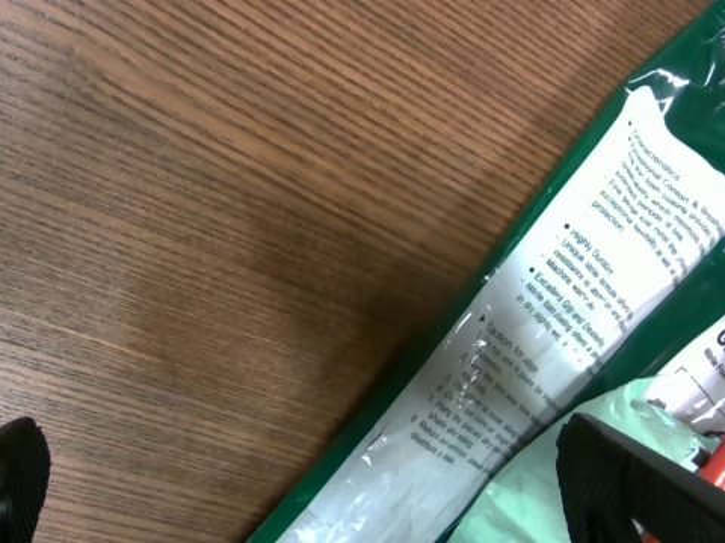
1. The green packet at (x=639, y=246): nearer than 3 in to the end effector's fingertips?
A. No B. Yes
A
